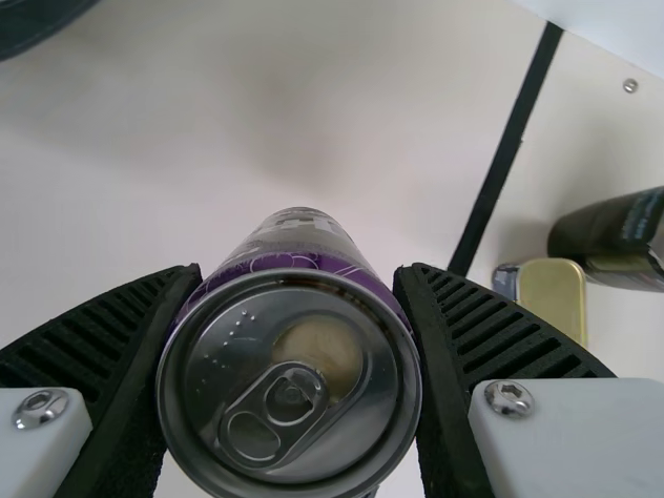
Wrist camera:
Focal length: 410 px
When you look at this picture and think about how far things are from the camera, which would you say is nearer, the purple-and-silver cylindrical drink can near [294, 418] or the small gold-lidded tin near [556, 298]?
purple-and-silver cylindrical drink can
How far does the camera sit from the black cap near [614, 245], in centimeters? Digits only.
28.8
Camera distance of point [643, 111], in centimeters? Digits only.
38.6
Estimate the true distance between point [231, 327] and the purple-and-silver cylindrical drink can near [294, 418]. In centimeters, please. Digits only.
2.3
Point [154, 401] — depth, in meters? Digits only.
0.081
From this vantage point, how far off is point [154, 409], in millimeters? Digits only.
82
